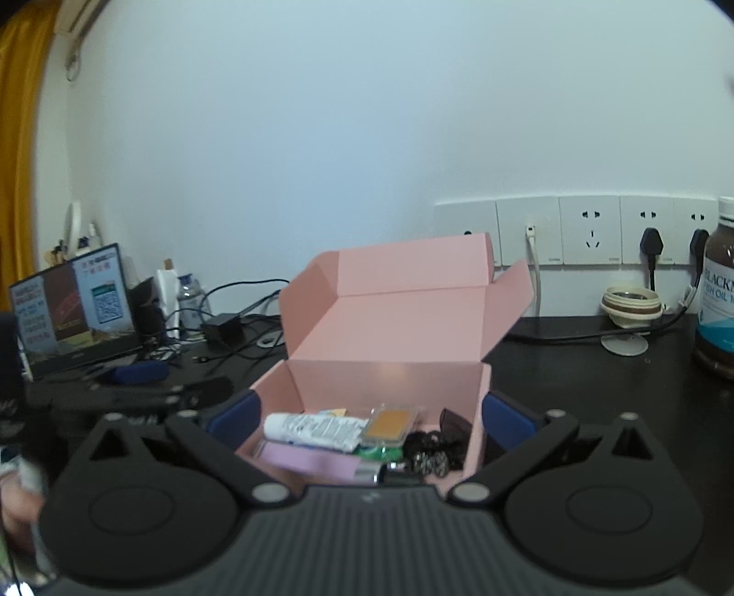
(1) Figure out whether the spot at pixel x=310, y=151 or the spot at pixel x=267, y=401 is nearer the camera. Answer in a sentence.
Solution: The closer one is the spot at pixel x=267, y=401.
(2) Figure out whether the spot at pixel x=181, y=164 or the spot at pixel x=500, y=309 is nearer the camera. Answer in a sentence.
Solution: The closer one is the spot at pixel x=500, y=309.
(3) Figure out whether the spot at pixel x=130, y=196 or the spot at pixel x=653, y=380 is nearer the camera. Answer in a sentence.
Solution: The closer one is the spot at pixel x=653, y=380.
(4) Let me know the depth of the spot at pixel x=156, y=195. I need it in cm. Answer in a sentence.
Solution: The spot at pixel x=156, y=195 sits about 70.7 cm away.
